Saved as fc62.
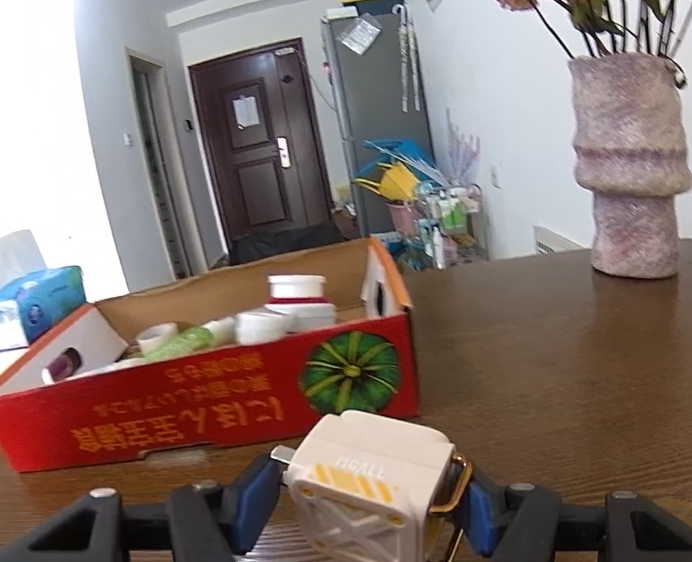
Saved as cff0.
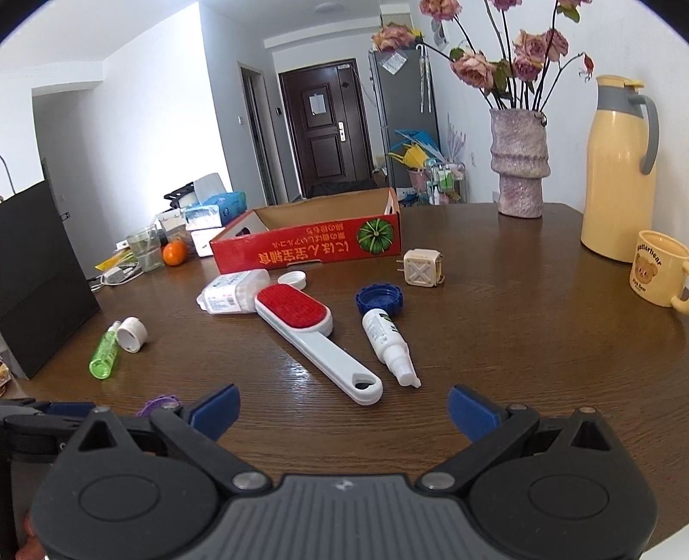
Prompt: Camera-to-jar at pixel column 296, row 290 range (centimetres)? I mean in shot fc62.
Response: 35

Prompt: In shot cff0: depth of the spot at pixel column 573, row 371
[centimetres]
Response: 24

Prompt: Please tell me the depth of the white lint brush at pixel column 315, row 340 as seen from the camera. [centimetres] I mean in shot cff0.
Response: 31

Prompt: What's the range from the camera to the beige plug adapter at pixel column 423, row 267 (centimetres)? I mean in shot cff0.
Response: 40

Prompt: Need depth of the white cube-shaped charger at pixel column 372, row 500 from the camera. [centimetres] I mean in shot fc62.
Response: 10

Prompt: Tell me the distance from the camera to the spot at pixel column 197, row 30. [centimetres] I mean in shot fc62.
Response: 415

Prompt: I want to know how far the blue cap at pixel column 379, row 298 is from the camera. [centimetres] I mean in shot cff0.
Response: 38

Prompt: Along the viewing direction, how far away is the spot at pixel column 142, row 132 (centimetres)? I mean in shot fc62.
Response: 334

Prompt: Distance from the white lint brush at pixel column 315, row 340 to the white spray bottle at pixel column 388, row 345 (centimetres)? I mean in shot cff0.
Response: 7

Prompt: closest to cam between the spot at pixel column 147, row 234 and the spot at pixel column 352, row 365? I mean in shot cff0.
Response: spot at pixel column 352, row 365

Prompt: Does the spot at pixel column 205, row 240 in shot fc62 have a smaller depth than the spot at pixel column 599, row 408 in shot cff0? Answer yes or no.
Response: No

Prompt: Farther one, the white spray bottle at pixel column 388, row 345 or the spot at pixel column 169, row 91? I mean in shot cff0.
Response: spot at pixel column 169, row 91

